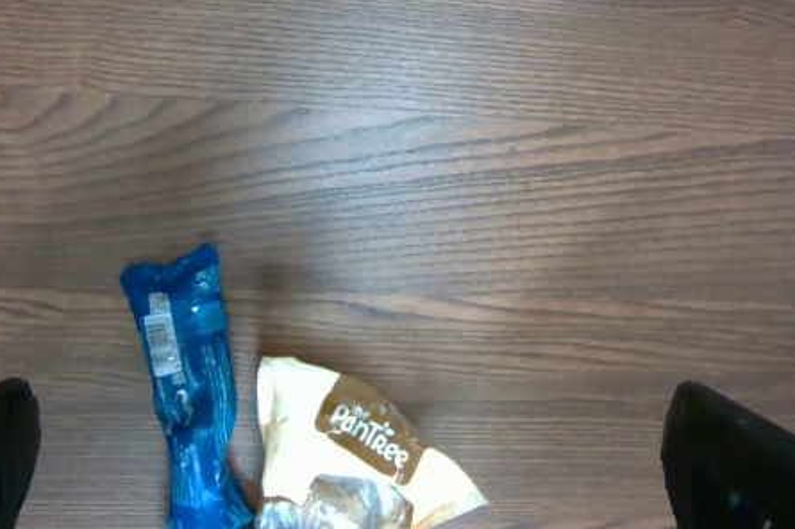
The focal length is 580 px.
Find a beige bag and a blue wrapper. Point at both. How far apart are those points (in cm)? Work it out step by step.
Beige bag: pixel (358, 476), depth ~ 34.9 cm
Blue wrapper: pixel (172, 290), depth ~ 34.7 cm
Offset across the image ~ 15.8 cm
Depth offset = 34.9 - 34.7 = 0.2 cm
Distance = sqrt(offset across the image**2 + depth offset**2) = sqrt(15.8**2 + 0.2**2) = 15.8 cm
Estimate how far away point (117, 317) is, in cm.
36.7
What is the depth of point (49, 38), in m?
0.350
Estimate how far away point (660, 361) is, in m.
0.417
